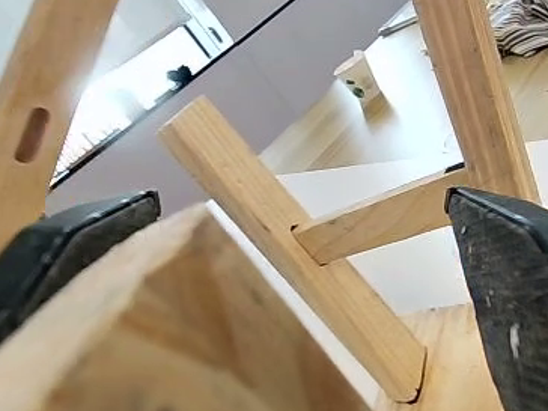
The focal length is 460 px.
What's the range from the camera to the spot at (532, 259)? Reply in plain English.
From the lens, the spot at (532, 259) is about 6.7 centimeters away.
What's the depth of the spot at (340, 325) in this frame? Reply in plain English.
The range from the camera to the spot at (340, 325) is 27.8 centimeters.
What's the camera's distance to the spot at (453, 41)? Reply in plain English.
Along the camera's viewing axis, the spot at (453, 41) is 15.5 centimeters out.
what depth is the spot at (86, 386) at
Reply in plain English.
The camera is separated from the spot at (86, 386) by 5.4 centimeters.
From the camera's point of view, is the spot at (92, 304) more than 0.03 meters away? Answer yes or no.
yes
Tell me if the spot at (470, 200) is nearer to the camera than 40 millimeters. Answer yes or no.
no
